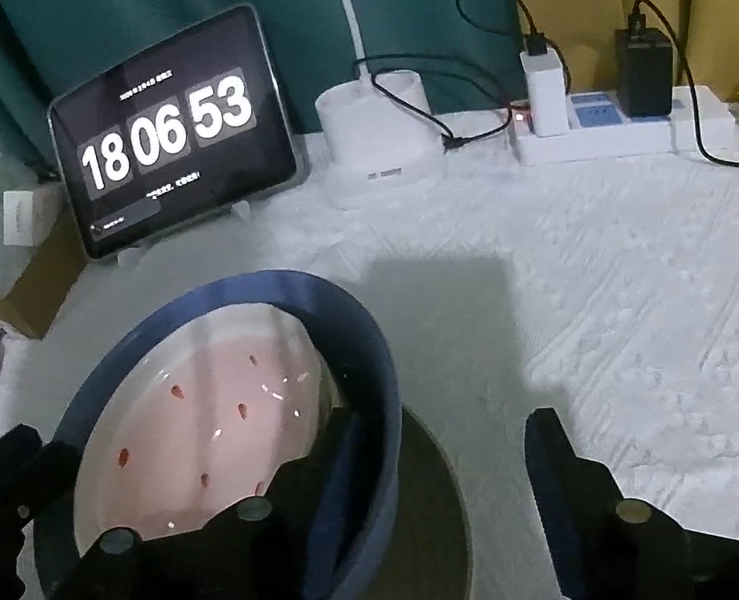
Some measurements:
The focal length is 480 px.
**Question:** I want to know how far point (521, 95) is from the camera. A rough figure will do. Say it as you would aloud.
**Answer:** forty centimetres

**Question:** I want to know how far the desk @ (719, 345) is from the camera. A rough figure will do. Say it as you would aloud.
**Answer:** twenty centimetres

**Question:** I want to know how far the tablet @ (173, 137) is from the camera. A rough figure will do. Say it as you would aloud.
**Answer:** forty centimetres

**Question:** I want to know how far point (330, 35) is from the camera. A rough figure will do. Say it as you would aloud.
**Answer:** thirty-seven centimetres

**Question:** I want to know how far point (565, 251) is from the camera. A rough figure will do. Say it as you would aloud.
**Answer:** twenty-eight centimetres

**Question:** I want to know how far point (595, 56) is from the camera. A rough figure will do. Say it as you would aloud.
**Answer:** thirty-four centimetres

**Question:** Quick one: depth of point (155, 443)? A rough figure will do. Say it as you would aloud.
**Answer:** nineteen centimetres

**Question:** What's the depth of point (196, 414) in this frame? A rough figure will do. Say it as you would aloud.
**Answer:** twenty centimetres

